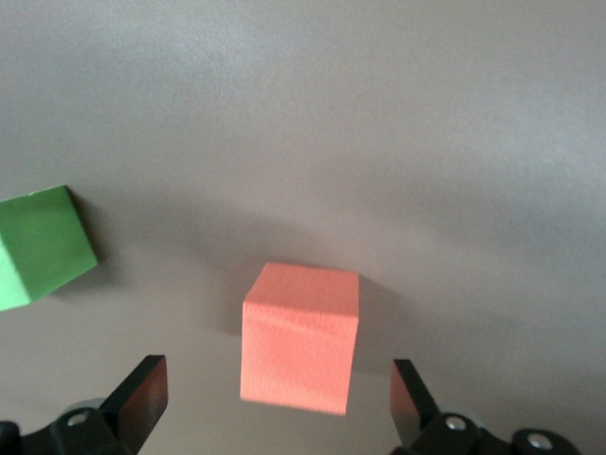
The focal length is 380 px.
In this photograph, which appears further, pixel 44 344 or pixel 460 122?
pixel 44 344

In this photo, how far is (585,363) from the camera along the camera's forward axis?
0.240 m

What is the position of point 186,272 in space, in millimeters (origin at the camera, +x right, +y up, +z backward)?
(-80, -31, -259)

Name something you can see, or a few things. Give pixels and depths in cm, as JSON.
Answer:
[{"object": "green cube", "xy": [34, 248], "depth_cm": 22.2}, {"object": "loose orange matte cube", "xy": [301, 339], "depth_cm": 19.4}]

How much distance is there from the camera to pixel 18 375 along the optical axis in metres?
0.303

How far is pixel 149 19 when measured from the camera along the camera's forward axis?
0.720ft

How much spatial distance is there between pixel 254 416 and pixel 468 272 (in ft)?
0.614

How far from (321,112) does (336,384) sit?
15.1 cm

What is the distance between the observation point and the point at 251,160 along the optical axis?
0.233 meters

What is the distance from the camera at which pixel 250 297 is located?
0.198m

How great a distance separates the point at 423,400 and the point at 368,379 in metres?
0.156

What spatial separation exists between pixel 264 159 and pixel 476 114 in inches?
4.86

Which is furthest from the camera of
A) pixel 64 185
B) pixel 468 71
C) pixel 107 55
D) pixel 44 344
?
pixel 44 344

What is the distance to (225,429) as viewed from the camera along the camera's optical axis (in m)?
0.291

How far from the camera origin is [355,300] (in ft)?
0.681

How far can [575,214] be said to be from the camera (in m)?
0.218

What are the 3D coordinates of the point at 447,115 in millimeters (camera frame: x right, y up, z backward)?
(81, 63, -213)

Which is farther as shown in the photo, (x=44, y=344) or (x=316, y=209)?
(x=44, y=344)
